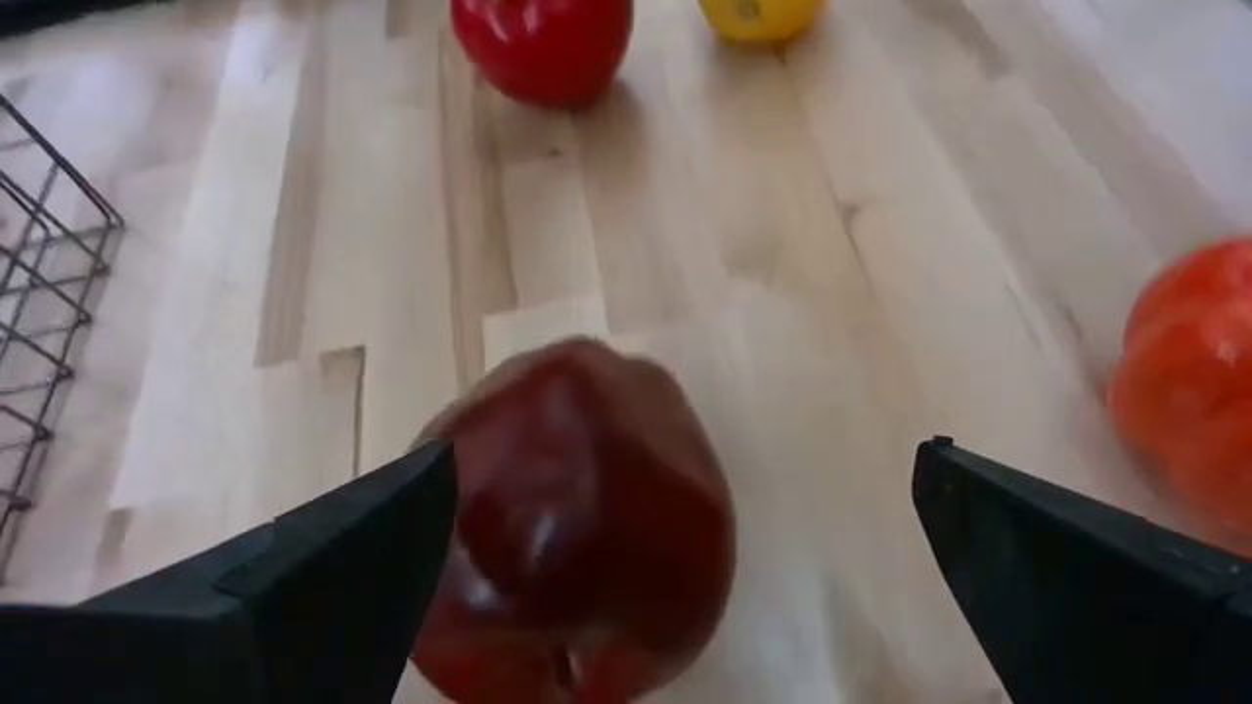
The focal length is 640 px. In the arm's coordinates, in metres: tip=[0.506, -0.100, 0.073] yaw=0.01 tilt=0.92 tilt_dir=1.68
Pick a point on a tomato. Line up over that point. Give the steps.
Tomato: pixel (544, 45)
Going straight down, the gripper lands at: (696, 512)
Error right in the picture ≈ -0.047 m
Error up in the picture ≈ 0.180 m
Picture right, in the arm's axes = (cos(yaw), sin(yaw)) = (cos(0.01), sin(0.01)) = (1.000, 0.010)
Picture up, in the arm's axes = (-sin(yaw), cos(yaw)) = (-0.010, 1.000)
Move = error right × picture right + error up × picture up = -0.047 × (1.000, 0.010) + 0.180 × (-0.010, 1.000) = (-0.049, 0.180) m
Target = tip + move = (0.506, -0.100) + (-0.049, 0.180) = (0.457, 0.080) m
Distance to move = √((-0.049)² + 0.180²) = 0.187 m
Lined up before the move (within 0.02 m)? 0.187 ≥ 0.02, so no
